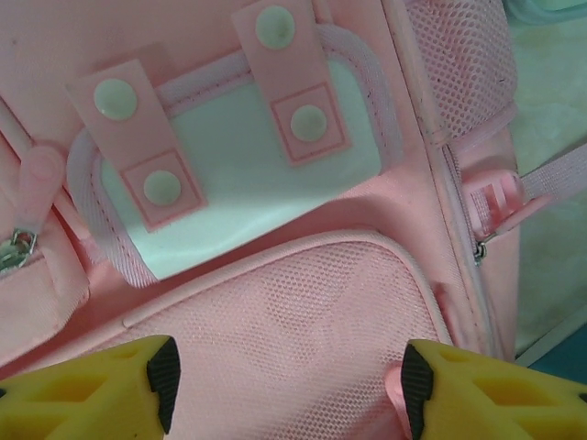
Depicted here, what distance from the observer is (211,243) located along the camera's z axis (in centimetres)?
12.8

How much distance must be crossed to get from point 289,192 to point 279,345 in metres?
0.07

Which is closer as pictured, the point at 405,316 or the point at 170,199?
the point at 170,199

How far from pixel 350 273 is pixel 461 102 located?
0.281 ft

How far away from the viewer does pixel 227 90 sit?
119 millimetres

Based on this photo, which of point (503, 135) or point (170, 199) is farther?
point (503, 135)

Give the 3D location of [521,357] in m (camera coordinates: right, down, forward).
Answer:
(0.159, 0.091, 0.243)

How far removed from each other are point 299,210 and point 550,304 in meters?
0.21

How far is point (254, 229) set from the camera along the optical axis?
13.0cm

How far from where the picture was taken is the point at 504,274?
7.27 inches

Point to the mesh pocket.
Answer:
(293, 313)

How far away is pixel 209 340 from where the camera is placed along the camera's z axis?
0.15m

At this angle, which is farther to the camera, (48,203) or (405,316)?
(405,316)

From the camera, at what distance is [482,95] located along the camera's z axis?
0.496 feet

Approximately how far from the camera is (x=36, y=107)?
0.12 metres

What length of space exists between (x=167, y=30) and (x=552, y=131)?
0.771 ft

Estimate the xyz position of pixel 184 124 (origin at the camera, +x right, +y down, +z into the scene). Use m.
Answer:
(-0.034, -0.033, 0.119)

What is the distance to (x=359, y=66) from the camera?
5.10 inches
